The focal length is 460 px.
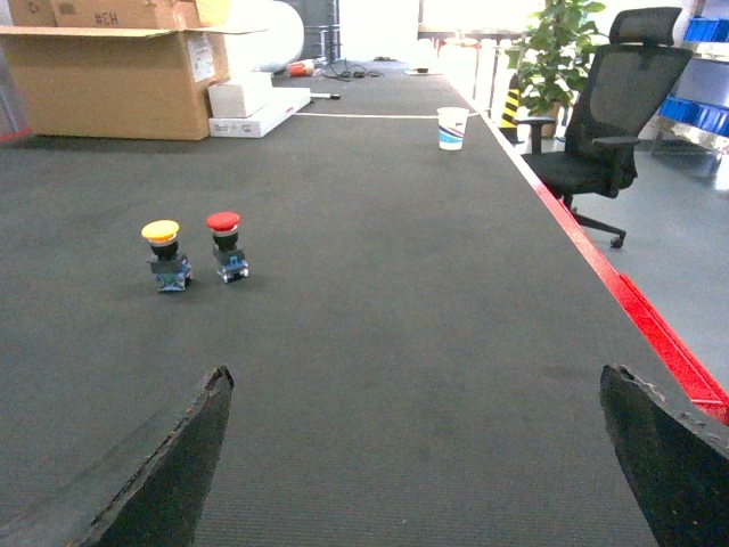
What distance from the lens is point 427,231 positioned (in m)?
0.708

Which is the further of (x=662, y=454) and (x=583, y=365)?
(x=583, y=365)

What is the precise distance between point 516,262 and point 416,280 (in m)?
0.152

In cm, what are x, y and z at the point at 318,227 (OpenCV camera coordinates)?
(-8.2, -8.9, 71.5)

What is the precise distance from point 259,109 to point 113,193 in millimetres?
556

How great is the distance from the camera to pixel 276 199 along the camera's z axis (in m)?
0.814

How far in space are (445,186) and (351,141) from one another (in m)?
0.378

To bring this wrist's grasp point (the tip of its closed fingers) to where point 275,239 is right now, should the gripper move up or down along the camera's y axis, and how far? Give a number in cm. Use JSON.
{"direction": "up", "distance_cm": 8.8}

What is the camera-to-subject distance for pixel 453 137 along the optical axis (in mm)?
1081

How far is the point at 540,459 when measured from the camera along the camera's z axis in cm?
34.5

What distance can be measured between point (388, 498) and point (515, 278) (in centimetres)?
35.4

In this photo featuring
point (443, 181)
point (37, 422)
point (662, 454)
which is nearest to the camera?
point (662, 454)

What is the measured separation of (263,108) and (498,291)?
1.000 m

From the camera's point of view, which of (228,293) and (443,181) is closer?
(228,293)

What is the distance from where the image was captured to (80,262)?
1.991 feet

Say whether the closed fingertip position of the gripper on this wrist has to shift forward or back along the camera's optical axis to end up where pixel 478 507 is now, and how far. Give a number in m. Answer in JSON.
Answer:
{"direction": "forward", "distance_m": 0.211}

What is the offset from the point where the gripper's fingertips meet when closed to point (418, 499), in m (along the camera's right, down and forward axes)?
(0.024, 0.126, 0.216)

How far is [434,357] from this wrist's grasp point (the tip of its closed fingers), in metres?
0.352

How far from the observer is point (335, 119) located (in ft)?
4.604

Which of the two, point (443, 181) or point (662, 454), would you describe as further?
point (443, 181)

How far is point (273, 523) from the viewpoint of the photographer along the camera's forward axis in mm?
302

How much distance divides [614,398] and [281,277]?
0.507 m

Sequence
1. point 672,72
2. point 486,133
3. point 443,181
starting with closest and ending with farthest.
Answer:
point 443,181, point 486,133, point 672,72

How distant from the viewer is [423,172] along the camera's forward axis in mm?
958

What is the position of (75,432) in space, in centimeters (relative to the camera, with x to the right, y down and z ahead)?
(-23.5, 11.8, 36.4)

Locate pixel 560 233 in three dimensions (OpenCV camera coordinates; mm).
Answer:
(295, -80, 711)

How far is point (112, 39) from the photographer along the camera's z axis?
3.440 feet
